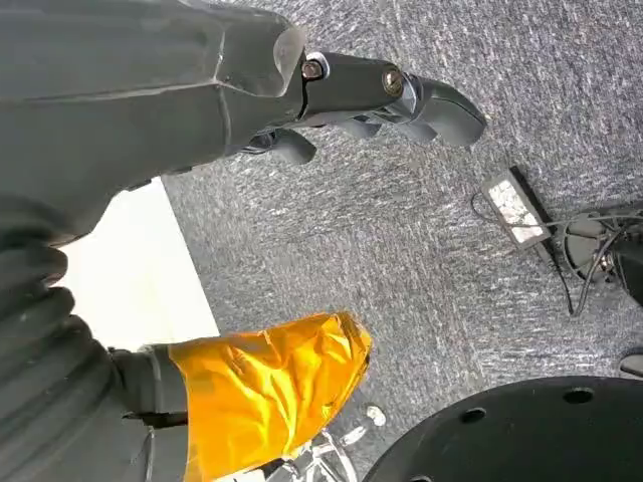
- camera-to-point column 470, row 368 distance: 76 cm
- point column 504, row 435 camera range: 10 cm
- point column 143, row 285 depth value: 128 cm
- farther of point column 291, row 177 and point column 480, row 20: Point column 291, row 177
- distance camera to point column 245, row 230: 112 cm
